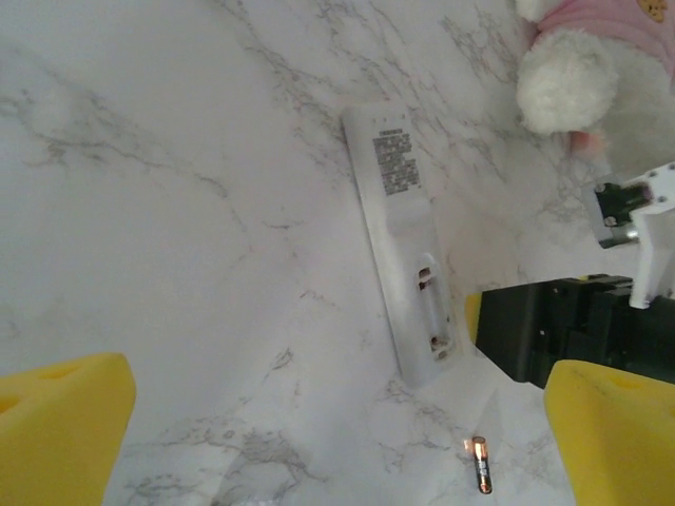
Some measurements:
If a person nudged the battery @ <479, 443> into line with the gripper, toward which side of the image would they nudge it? left
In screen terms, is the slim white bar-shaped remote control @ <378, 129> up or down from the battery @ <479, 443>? up
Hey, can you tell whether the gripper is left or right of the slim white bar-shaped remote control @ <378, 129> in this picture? left
